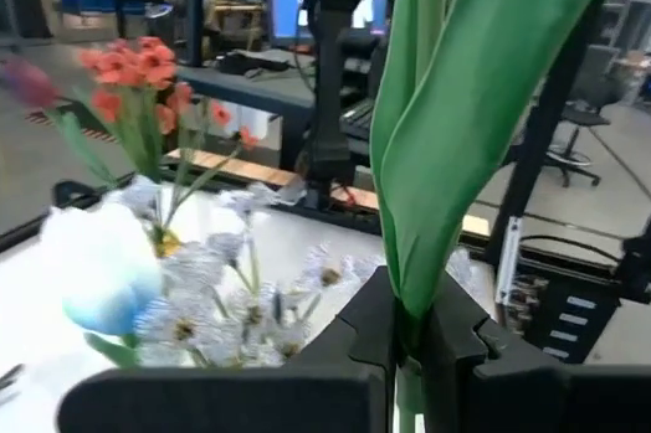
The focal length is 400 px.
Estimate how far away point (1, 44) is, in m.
3.719
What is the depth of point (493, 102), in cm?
6.5
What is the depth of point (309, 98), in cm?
104.6
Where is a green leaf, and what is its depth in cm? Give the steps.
Pixel: (450, 140)
Endpoints: (410, 102), (504, 151)
Apparent size = √((504 - 410)² + (151 - 102)²) = 106 px
True size ≈ 1.9 cm
Distance = focal length × true size / apparent size = 400 × 1.9 / 106 = 7.2 cm
